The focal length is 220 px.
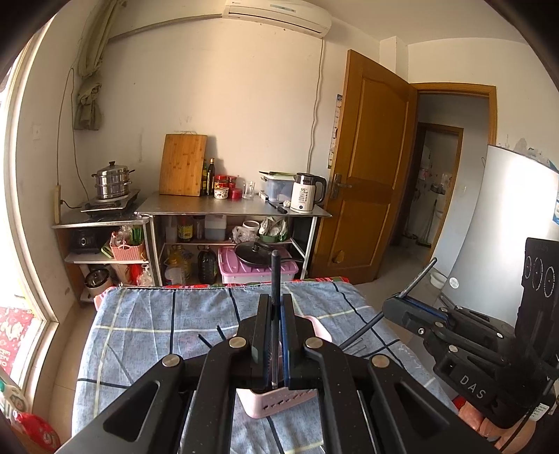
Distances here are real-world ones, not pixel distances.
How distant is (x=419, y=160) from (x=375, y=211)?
1.894 metres

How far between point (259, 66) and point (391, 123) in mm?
1088

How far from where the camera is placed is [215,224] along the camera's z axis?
1496 millimetres

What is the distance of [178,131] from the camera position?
1.251 meters

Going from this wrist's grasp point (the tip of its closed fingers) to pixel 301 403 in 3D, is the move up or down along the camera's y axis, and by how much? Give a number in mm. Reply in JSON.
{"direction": "down", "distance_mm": 259}

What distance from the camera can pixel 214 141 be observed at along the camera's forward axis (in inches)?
53.98

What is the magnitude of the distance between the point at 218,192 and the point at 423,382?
1474mm

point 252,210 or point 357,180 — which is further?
point 357,180

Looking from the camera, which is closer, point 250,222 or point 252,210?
point 252,210

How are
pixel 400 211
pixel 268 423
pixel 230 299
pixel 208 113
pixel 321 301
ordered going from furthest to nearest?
pixel 400 211 > pixel 208 113 > pixel 321 301 > pixel 230 299 > pixel 268 423

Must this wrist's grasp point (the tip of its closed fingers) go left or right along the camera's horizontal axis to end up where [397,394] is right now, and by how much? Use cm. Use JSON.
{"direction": "right", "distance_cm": 3.9}

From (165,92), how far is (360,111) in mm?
1382

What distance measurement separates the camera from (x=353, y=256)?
1784 millimetres

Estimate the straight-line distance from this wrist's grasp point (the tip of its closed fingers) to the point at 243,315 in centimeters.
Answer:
41.3

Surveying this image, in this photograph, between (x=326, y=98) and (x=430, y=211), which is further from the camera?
(x=430, y=211)

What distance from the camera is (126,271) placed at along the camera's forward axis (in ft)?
4.242

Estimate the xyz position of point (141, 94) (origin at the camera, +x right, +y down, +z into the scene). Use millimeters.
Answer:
(-963, -1063, 1014)

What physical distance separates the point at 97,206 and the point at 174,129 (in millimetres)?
747

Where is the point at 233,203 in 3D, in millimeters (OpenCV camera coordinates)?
(-282, -268, 1364)

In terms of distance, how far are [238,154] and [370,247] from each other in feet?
4.453

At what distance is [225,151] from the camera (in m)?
1.424

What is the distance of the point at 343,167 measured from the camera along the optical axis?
1.367m

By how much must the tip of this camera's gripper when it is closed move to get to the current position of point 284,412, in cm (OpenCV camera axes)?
(1.4, 26.3, 16.3)

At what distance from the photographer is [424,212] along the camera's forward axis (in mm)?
3117

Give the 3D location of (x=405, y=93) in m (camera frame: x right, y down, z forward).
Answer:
(1.057, -1.242, 1.191)

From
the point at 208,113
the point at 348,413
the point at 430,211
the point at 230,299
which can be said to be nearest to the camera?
the point at 348,413

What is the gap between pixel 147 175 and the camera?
1.305 metres
